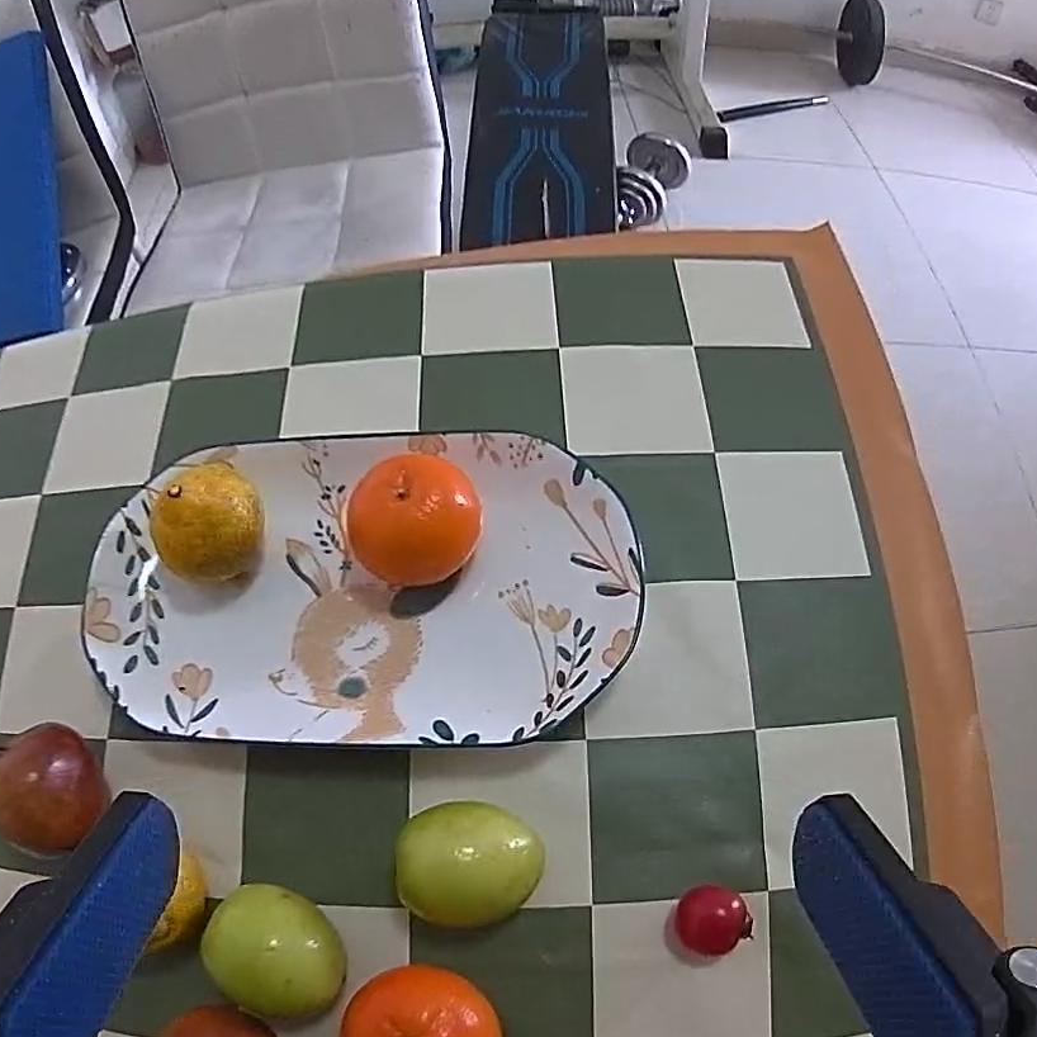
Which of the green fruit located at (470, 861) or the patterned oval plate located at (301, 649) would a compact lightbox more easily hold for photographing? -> The green fruit.
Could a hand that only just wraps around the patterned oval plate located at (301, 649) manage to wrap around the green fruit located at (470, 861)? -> Yes.
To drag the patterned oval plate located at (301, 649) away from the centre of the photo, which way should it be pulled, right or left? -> Left.
